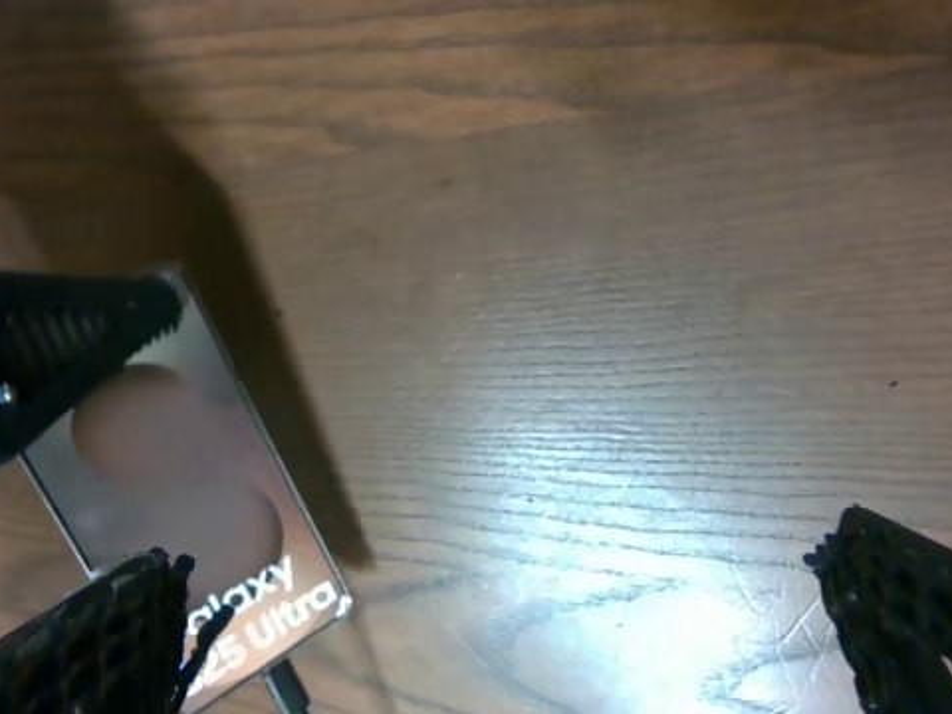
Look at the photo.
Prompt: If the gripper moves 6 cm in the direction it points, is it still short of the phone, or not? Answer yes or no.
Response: Yes

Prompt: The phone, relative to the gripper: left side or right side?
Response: Left

